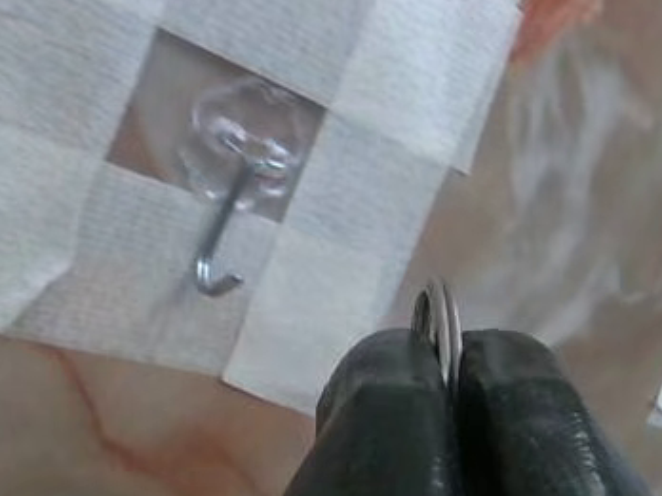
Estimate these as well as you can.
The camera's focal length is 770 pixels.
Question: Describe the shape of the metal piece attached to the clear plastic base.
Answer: Like a letter J

Question: Give me the depth of the taped hook @ <231, 181>. Reply in plain English.
Answer: The distance between the lens and the taped hook @ <231, 181> is 13.8cm.

Question: Estimate depth: the surface at <503, 270>. Reply in plain English.
Answer: The surface at <503, 270> lies at roughly 18.1cm from the camera.

Question: Figure out the depth difference between the surface at <280, 428> and the closer surface at <8, 369>
Reply in plain English.
Answer: The depth gap between the surface at <8, 369> and the farther surface at <280, 428> is 3.8cm.

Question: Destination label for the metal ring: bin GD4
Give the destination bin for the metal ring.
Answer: Bin GD4

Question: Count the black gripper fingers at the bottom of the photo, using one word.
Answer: Two

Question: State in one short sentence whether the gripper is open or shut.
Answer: The gripper is nearly shut, with a thin metal item between its fingertips.

Question: what depth is the surface at <337, 297> at
Reply in plain English.
Answer: The surface at <337, 297> has a depth from the camera of 15.9cm.

